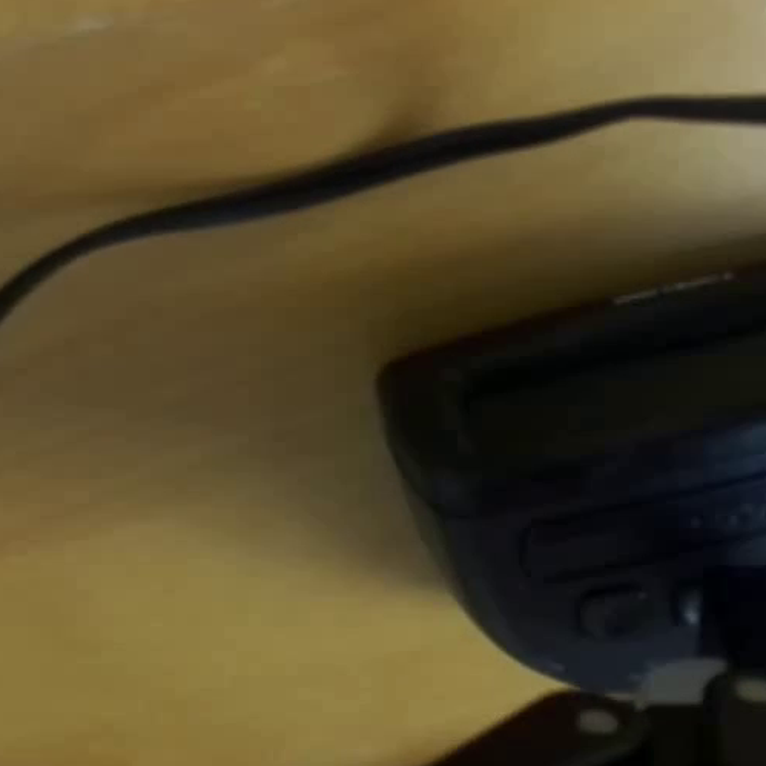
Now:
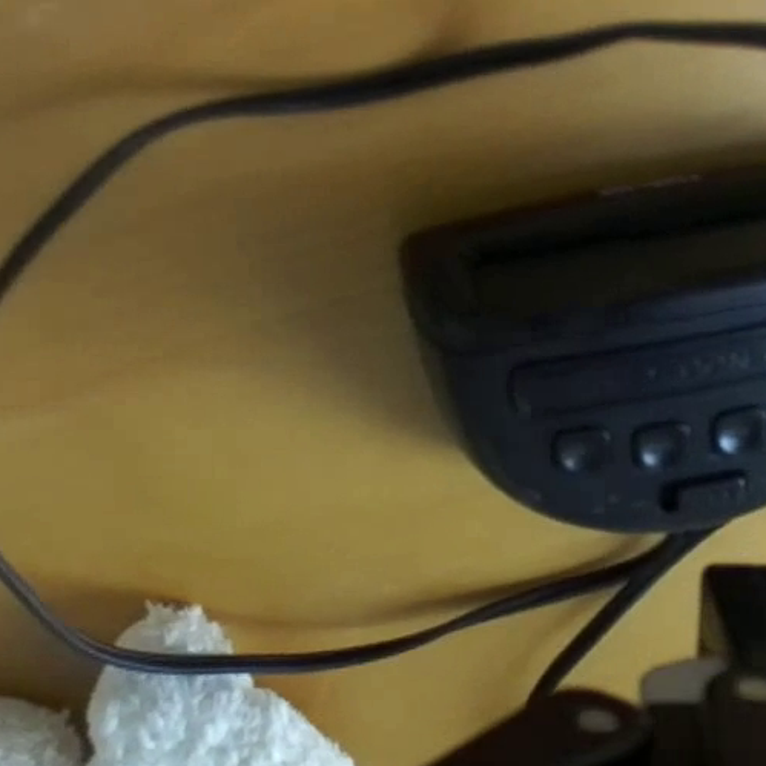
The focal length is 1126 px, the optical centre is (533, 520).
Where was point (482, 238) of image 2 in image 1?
[473, 361]
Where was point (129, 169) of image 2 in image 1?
[32, 296]
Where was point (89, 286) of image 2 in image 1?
out of view
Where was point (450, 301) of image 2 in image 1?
[439, 443]
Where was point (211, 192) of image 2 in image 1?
[135, 317]
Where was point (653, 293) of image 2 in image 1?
[690, 426]
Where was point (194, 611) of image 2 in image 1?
out of view
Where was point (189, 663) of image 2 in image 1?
out of view
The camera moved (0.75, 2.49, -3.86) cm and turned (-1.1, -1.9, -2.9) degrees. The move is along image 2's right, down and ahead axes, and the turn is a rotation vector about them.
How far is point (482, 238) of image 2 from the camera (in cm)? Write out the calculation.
Same point in image 1: (473, 361)
Lens distortion: small
With the camera's turn undone = (473, 361) rotated by (1.1, 1.9, 2.9) degrees = (519, 337)
Shift in y = 337 - 238 = 99 px
Pixels from centre = 337 - 520 = -183 px
Depth = (focal length * move down - pixels from centre * move ahead) / shift = (1126 * 2.49 - (-183) * (-3.86)) / 99 = (2803.74 - 706.38) / 99 = 2097.36 / 99 = 21.2 cm
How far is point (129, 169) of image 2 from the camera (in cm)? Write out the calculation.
Same point in image 1: (32, 296)
Lens distortion: small
With the camera's turn undone = (32, 296) rotated by (1.1, 1.9, 2.9) degrees = (86, 253)
Shift in y = 253 - 169 = 84 px
Pixels from centre = 253 - 520 = -267 px
Depth = (focal length * move down - pixels from centre * move ahead) / shift = (1126 * 2.49 - (-267) * (-3.86)) / 84 = (2803.74 - 1030.62) / 84 = 1773.12 / 84 = 21.1 cm
